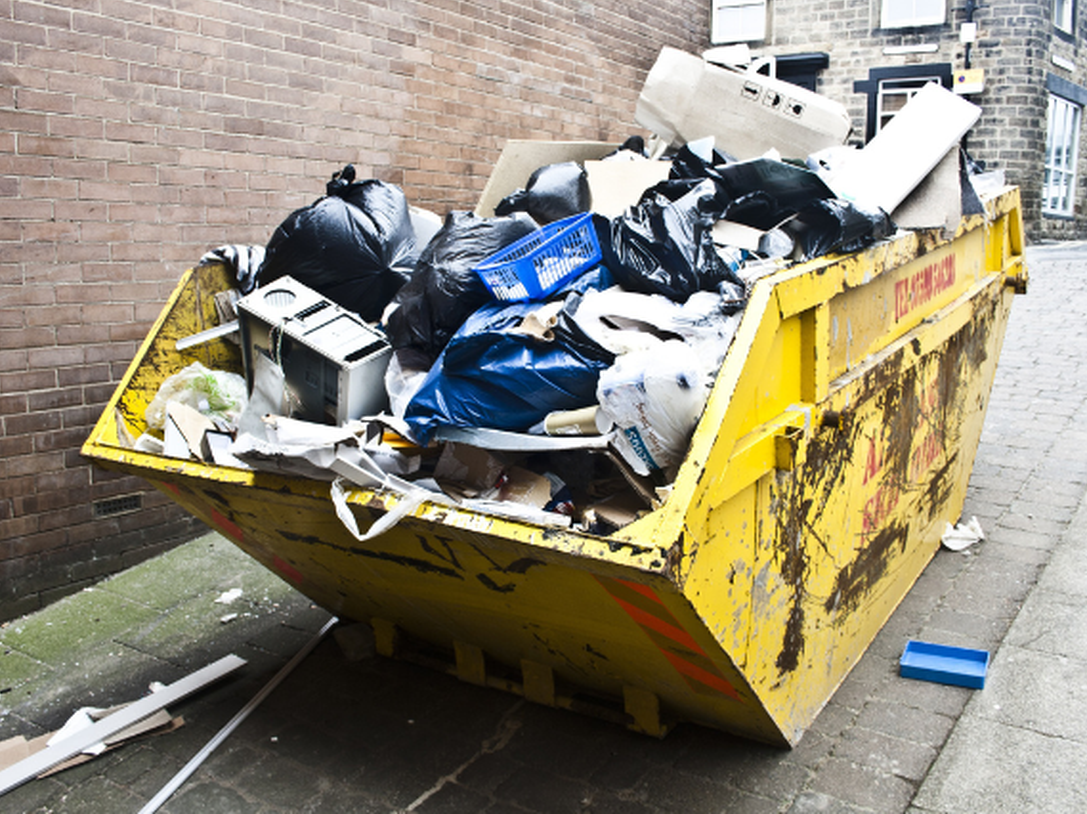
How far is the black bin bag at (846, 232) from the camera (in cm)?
254.1
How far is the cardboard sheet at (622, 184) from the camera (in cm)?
312.3
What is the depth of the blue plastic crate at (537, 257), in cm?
243.9
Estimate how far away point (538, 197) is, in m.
3.219
